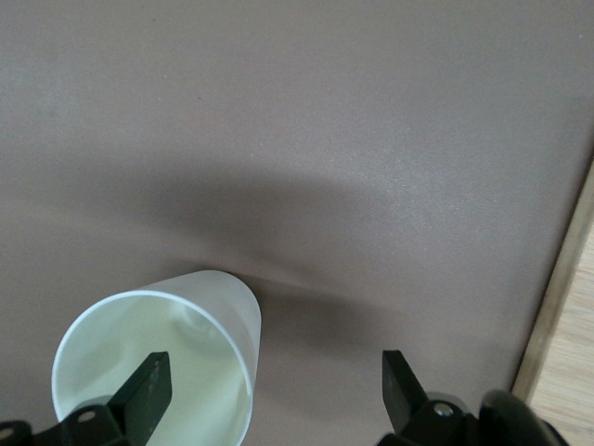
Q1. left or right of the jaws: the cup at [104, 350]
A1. left

